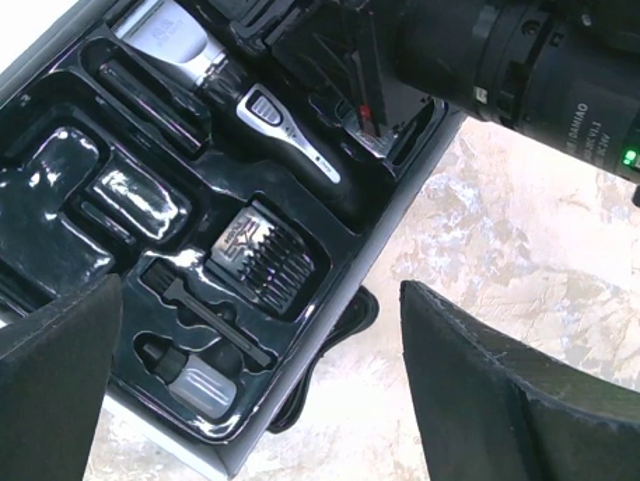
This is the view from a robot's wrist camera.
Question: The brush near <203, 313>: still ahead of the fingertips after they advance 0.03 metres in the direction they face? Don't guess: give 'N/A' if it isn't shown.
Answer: Yep.

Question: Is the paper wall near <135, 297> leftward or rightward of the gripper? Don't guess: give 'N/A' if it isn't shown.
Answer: N/A

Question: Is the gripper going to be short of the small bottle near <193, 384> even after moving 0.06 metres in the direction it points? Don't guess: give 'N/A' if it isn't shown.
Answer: Nope.

